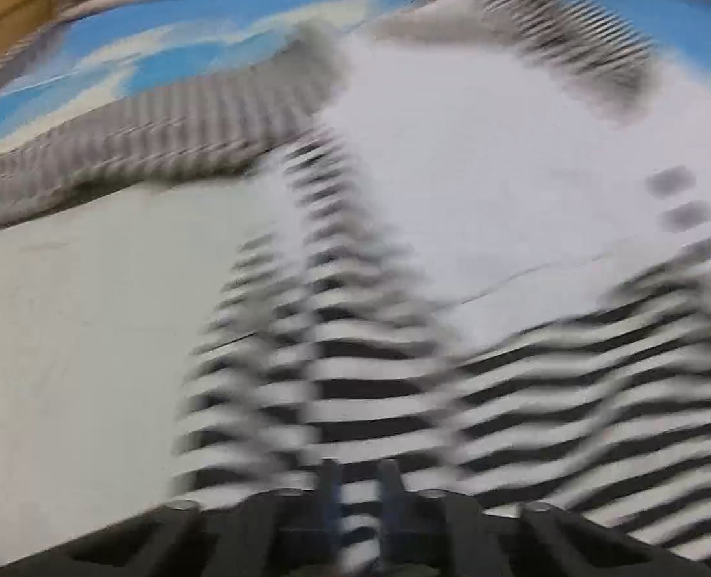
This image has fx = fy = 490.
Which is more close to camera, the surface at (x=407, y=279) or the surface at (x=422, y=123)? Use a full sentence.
For the surface at (x=407, y=279) versus the surface at (x=422, y=123), closer to the camera is the surface at (x=407, y=279).

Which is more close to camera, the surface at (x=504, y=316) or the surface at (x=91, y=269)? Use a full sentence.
For the surface at (x=504, y=316) versus the surface at (x=91, y=269), closer to the camera is the surface at (x=504, y=316).

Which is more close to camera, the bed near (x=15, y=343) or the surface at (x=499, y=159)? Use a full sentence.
For the bed near (x=15, y=343) versus the surface at (x=499, y=159), closer to the camera is the bed near (x=15, y=343).

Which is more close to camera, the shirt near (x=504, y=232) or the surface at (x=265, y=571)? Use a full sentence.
For the shirt near (x=504, y=232) versus the surface at (x=265, y=571), closer to the camera is the surface at (x=265, y=571).

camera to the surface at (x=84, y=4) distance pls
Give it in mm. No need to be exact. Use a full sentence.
The surface at (x=84, y=4) appears at a camera distance of 777 millimetres.

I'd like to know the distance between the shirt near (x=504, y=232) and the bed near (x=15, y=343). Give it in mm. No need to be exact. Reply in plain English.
Straight-line distance, the shirt near (x=504, y=232) to the bed near (x=15, y=343): 291 millimetres.

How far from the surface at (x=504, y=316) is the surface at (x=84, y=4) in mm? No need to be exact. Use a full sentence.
From the surface at (x=84, y=4) to the surface at (x=504, y=316) it is 1059 millimetres.

